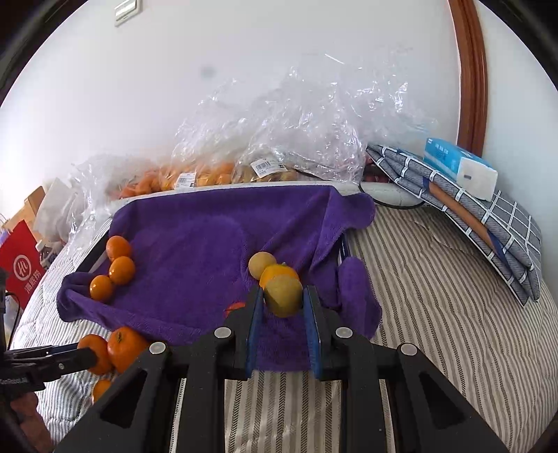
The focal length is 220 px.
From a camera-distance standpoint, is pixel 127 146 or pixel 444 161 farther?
pixel 127 146

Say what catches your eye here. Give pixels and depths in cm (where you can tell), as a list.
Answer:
- dull yellow-green fruit [283, 295]: 12.3 cm
- blue tissue pack [460, 167]: 22.0 cm
- small orange fruit [276, 270]
- purple towel [195, 237]: 25.8 cm
- red fruit [234, 307]
- pale tan fruit [261, 263]

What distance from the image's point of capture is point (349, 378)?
5.5 centimetres

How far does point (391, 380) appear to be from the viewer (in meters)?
0.061

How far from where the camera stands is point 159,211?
0.297m

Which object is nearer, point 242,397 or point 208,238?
point 242,397

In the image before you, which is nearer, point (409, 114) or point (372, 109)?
point (409, 114)

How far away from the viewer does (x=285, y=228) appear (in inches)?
9.40

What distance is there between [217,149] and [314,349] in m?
0.399

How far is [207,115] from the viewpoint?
0.361m

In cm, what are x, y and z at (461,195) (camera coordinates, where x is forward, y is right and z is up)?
(18.2, 20.6, 4.8)

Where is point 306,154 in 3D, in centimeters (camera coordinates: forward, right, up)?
(30.0, 3.4, 12.3)

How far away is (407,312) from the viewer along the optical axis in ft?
0.519

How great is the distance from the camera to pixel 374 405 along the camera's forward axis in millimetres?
42

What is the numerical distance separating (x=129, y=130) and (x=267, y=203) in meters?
0.435

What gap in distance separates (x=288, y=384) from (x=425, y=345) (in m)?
0.114

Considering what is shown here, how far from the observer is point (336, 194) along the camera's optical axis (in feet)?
0.814

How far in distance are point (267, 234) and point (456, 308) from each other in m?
0.218
